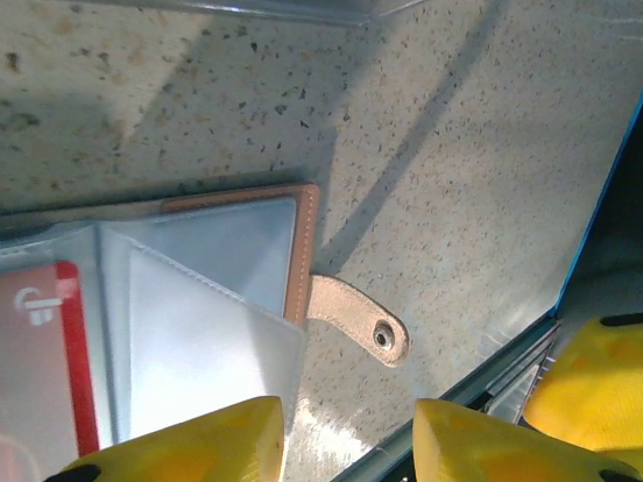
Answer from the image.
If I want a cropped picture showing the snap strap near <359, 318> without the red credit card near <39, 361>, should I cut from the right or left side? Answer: left
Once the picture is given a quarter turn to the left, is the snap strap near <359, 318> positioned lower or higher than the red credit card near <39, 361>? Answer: higher
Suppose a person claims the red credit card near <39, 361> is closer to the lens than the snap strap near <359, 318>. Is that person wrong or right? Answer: right
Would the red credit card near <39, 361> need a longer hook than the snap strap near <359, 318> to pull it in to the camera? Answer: no
